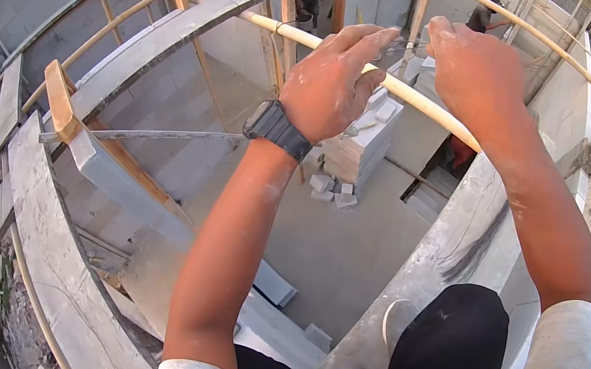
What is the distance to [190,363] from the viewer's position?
0.768 ft

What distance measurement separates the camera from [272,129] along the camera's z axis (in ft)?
0.850

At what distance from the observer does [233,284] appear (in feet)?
0.966

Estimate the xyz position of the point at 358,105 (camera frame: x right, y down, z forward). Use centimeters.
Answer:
(6.3, -8.2, 28.3)

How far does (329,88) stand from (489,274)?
0.761 metres

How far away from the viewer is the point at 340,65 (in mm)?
252

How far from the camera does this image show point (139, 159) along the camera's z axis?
6.641ft

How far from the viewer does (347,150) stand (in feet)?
7.237

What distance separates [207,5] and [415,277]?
1.755 meters

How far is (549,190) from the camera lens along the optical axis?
17.6 centimetres

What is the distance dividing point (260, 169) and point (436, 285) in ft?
2.160

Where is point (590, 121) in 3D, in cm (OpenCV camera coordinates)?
(180.1, -44.1, 102.4)

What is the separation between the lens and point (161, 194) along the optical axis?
2.529 m

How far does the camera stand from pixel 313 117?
0.267 metres

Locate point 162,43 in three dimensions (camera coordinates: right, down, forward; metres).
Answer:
(-0.718, -0.747, 1.273)
